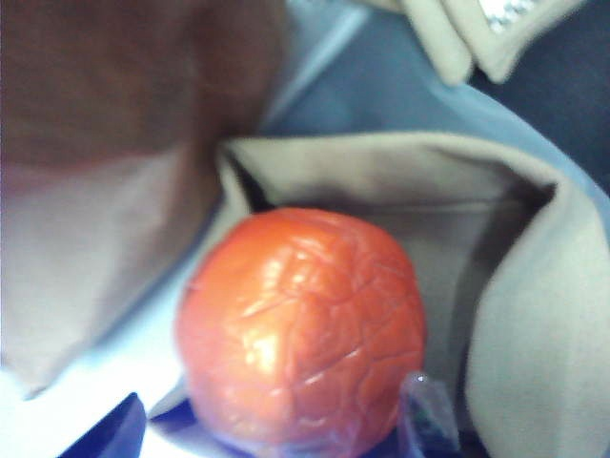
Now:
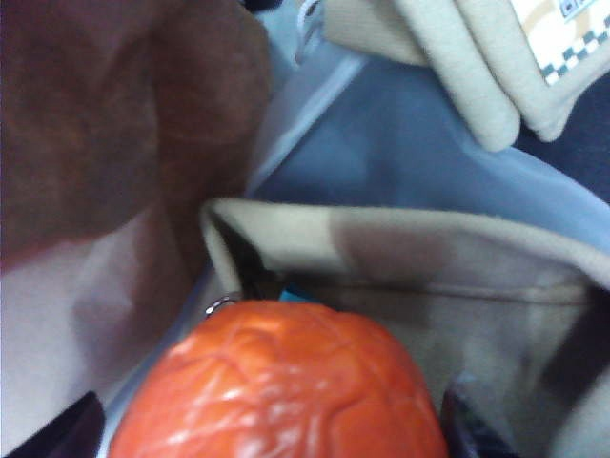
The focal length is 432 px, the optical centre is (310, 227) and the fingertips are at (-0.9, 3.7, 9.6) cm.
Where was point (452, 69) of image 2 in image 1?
[419, 14]
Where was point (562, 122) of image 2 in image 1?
[507, 67]
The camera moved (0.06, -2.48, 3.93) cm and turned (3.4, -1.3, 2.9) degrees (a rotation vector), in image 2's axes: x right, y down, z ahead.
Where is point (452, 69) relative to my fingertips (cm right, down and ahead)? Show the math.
In image 1: (419, 14)
Lens distortion: small
Corrected for the turn = (419, 14) rotated by (-3.4, 1.3, -2.9) degrees = (416, 39)
Parallax in x = 416 - 452 = -36 px
Pixels from centre = 416 - 310 = 106 px
Depth = (focal length * move right - pixels from centre * move ahead) / parallax = (432 * 0.06 - 106 * 3.93) / (-36) = (25.92 - 416.58) / (-36) = -390.66 / (-36) = 10.9 cm
Right of the camera = (x - centre x) * depth / focal length = (452 - 310) * 10.9 / 432 = 3.6 cm
Down from the camera = (y - centre y) * depth / focal length = (69 - 227) * 10.9 / 432 = -4.0 cm
From the fingertips = (right, down, depth) - fingertips = (3.6, -4.0, 10.9) - (-0.9, 3.7, 9.6) = (4.5, -7.7, 1.3) cm
Would the fingertips close on that exact spot? no
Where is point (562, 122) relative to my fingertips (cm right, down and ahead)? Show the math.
In image 1: (507, 67)
Lens distortion: small
Corrected for the turn = (507, 67) rotated by (-3.4, 1.3, -2.9) degrees = (507, 84)
Parallax in x = 507 - 562 = -55 px
Pixels from centre = 507 - 310 = 197 px
Depth = (focal length * move right - pixels from centre * move ahead) / parallax = (432 * 0.06 - 197 * 3.93) / (-55) = (25.92 - 774.21) / (-55) = -748.29 / (-55) = 13.6 cm
Right of the camera = (x - centre x) * depth / focal length = (562 - 310) * 13.6 / 432 = 7.9 cm
Down from the camera = (y - centre y) * depth / focal length = (122 - 227) * 13.6 / 432 = -3.3 cm
From the fingertips = (right, down, depth) - fingertips = (7.9, -3.3, 13.6) - (-0.9, 3.7, 9.6) = (8.8, -7.0, 4.0) cm
Would the fingertips close on that exact spot? no
